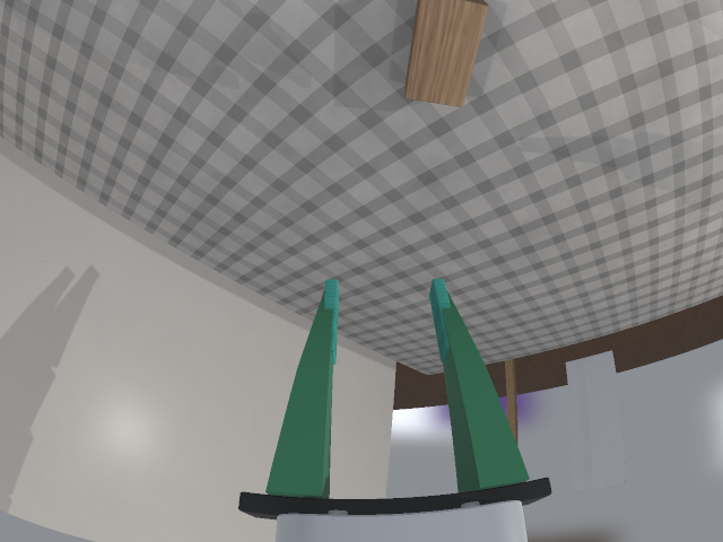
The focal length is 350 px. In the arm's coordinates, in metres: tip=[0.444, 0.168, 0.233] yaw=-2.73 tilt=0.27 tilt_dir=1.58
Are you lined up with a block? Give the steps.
Block: pixel (444, 50)
Where the gripper would land: (395, 106)
Error right in the image: about 0.025 m
Error up in the image: about 0.058 m
Image right, in the arm's axes = (cos(yaw), sin(yaw)) = (cos(-2.73), sin(-2.73)) = (-0.916, -0.400)
Image up, in the arm's axes = (-sin(yaw), cos(yaw)) = (0.400, -0.916)
Move = error right * image right + error up * image up = 0.025 * (-0.916, -0.400) + 0.058 * (0.400, -0.916) = (0.000, -0.063) m
New position = tip + move = (0.444, 0.168) + (0.000, -0.063) = (0.444, 0.105) m
Length of the move = sqrt(0.000^2 + (-0.063)^2) = 0.063 m
Lined up (within 0.02 m)? 0.063 >= 0.02, so no
